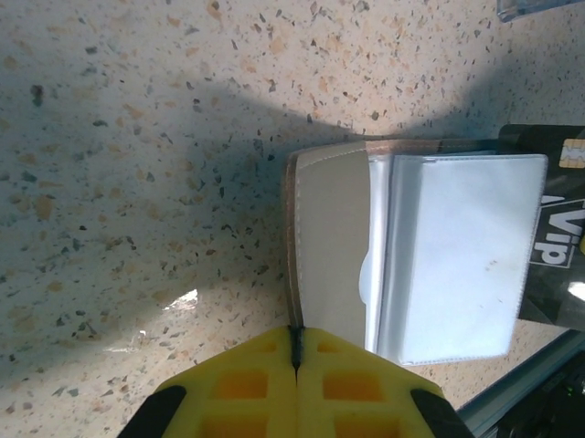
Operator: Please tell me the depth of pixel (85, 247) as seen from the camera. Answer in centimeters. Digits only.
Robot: 8.8
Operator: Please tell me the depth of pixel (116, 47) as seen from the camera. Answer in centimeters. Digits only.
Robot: 8.2
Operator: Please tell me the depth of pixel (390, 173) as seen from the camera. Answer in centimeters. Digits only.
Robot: 13.7
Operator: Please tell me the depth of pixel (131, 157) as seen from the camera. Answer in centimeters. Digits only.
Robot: 8.9
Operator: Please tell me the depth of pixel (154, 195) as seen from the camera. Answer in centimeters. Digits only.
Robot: 9.5
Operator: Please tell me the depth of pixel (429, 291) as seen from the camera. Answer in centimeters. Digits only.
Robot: 14.6
